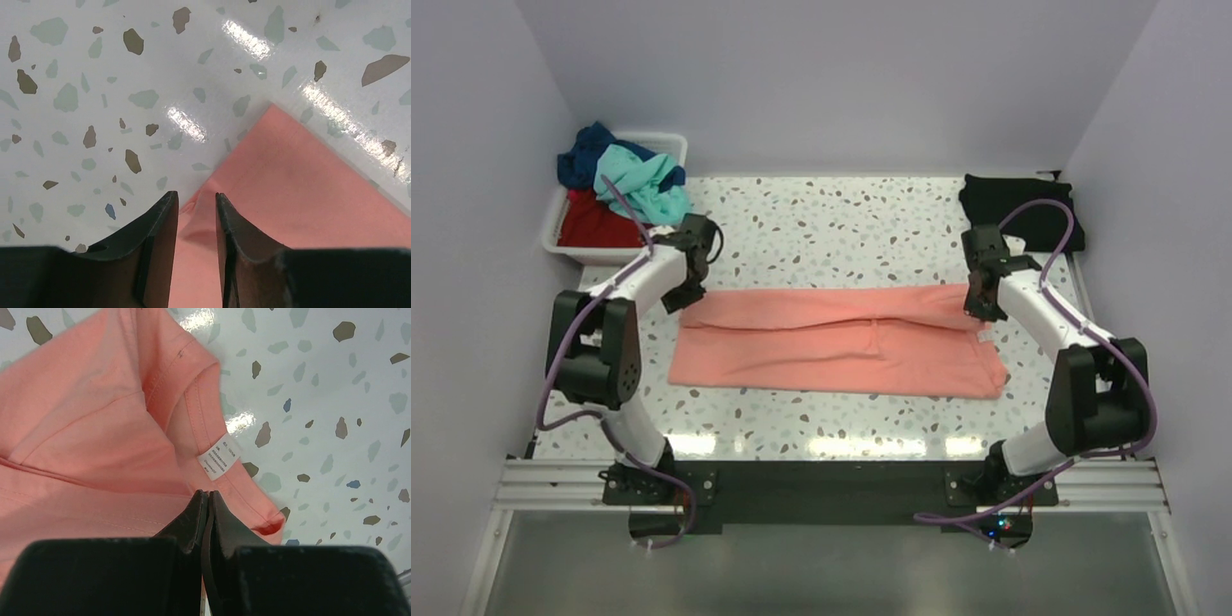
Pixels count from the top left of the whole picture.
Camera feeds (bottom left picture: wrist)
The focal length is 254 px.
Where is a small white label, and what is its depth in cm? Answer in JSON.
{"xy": [218, 461], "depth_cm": 21.1}
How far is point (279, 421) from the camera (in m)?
0.216
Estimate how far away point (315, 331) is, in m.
0.195
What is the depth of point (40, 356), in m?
0.163
